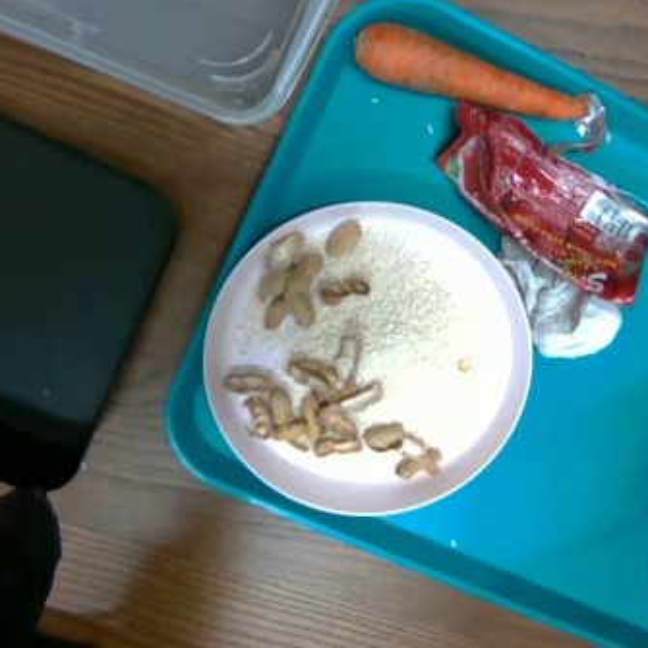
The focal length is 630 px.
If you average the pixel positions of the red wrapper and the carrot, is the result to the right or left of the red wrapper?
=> left
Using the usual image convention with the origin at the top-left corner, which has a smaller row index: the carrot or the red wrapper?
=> the carrot
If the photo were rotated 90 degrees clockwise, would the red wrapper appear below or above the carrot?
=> below
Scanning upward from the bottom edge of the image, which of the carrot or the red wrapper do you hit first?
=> the red wrapper
